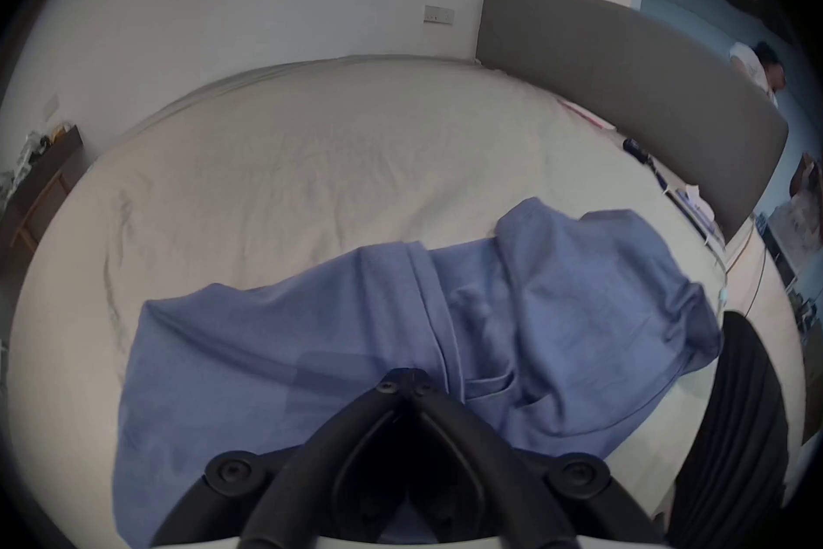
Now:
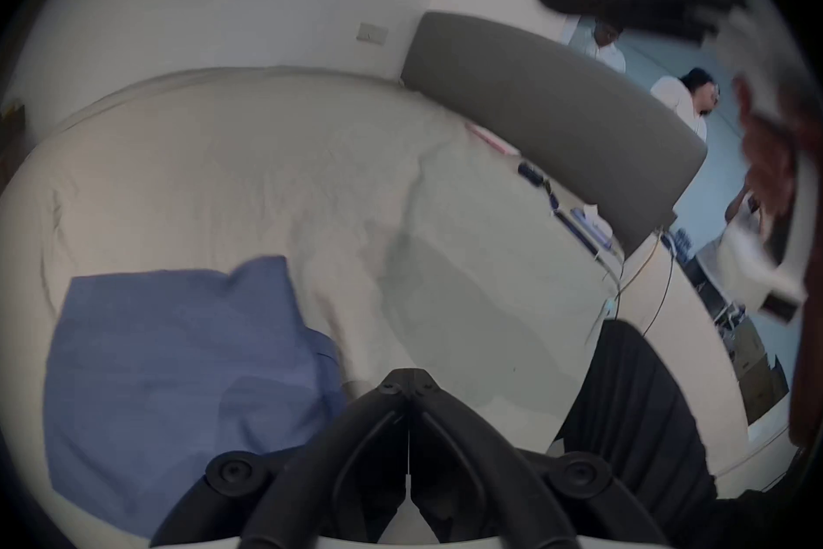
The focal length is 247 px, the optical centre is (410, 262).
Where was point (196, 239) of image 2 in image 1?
[316, 223]
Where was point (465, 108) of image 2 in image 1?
[551, 84]
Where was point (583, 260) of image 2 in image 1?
[697, 245]
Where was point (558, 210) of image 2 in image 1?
[667, 190]
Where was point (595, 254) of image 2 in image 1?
[705, 239]
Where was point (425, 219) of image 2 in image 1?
[567, 198]
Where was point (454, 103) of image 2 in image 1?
[538, 79]
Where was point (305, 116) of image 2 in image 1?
[402, 95]
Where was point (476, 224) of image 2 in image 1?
[611, 205]
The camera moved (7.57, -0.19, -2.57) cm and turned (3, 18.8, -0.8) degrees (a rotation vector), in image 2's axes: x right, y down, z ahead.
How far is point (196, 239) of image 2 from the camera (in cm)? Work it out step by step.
Same point in image 1: (316, 223)
Lens distortion: too large to triangulate
Depth by eye ~ 18.3 cm
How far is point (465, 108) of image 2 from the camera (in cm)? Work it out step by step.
Same point in image 1: (551, 84)
Lens distortion: too large to triangulate
Depth by eye ~ 98.9 cm
